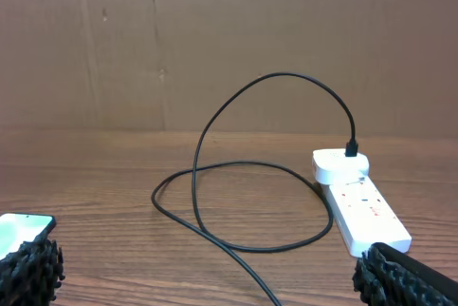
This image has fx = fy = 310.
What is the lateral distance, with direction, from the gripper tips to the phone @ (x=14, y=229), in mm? left: 244 millimetres
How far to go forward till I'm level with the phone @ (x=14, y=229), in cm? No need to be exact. approximately 22 centimetres
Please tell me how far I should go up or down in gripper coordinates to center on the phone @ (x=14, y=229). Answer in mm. down: 173 millimetres
